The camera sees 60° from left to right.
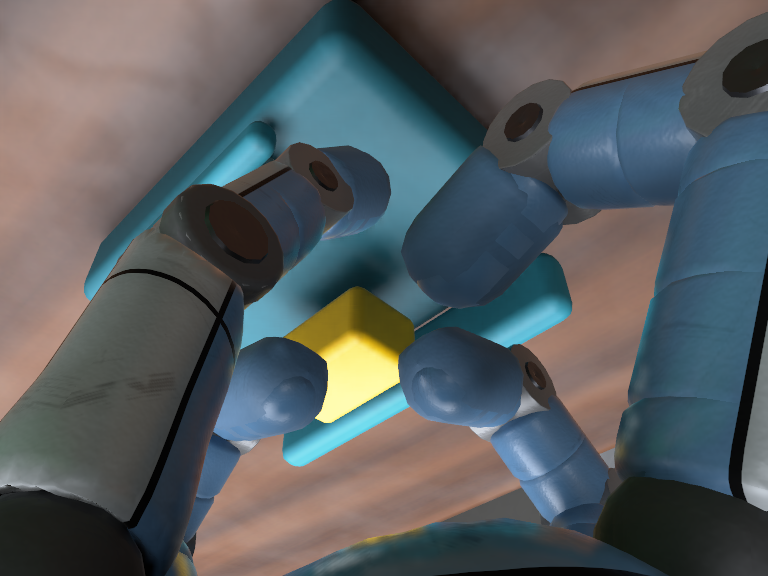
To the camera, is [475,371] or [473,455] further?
[473,455]

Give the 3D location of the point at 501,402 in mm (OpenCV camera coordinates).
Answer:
(19, 19, 111)

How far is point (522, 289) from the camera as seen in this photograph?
0.168 m

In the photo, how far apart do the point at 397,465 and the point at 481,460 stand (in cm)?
3.8

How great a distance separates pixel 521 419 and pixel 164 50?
0.119 m

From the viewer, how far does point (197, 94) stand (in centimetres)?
16.9

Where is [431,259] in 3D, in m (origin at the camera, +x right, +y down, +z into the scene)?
(0.006, -0.004, 0.085)

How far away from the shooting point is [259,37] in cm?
15.8

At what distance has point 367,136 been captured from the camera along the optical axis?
14.8 centimetres

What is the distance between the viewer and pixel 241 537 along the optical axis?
35.6 cm

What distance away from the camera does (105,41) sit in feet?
0.521

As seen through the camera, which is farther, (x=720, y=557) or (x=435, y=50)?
(x=435, y=50)

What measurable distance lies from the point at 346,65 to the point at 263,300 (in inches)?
2.92

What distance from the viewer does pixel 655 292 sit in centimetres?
6.1

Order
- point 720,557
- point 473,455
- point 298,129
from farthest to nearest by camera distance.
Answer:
point 473,455, point 298,129, point 720,557

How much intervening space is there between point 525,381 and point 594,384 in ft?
0.513

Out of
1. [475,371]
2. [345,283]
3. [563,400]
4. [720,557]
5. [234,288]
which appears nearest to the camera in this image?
[720,557]

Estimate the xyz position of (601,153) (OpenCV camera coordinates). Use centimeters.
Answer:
(2.4, -1.5, 7.3)

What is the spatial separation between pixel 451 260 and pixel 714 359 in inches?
1.56

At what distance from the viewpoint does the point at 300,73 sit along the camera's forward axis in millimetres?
140

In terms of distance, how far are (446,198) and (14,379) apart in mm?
229

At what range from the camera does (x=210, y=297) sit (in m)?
0.068
